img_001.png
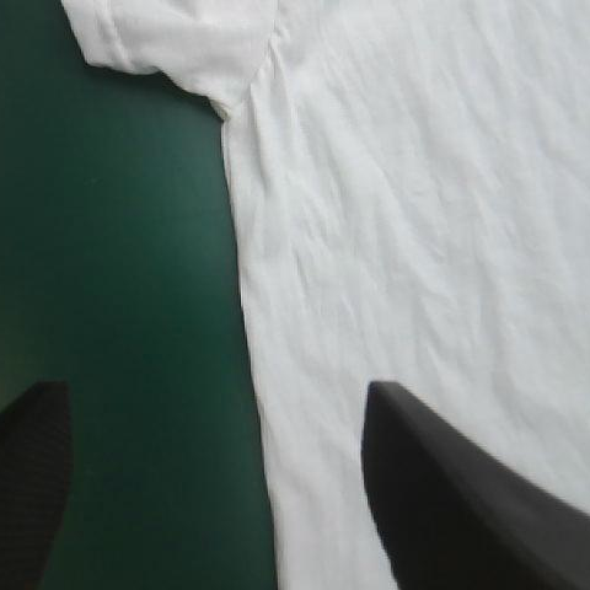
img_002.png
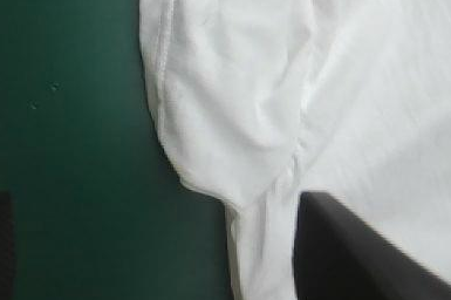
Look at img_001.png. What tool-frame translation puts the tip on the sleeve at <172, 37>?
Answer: left by 19 millimetres; up by 70 millimetres; forward by 182 millimetres
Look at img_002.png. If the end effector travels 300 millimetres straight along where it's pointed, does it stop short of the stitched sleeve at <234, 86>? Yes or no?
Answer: no
